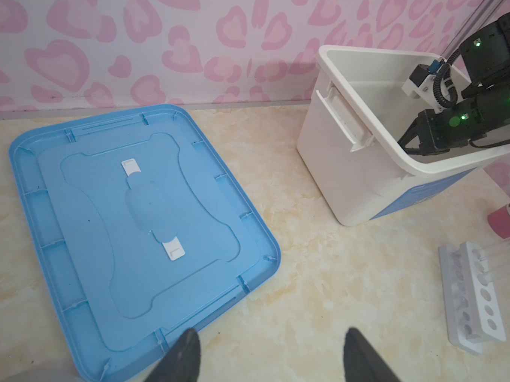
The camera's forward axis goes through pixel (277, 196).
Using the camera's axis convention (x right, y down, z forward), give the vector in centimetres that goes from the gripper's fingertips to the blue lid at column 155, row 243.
(-14.4, 0.2, 22.7)

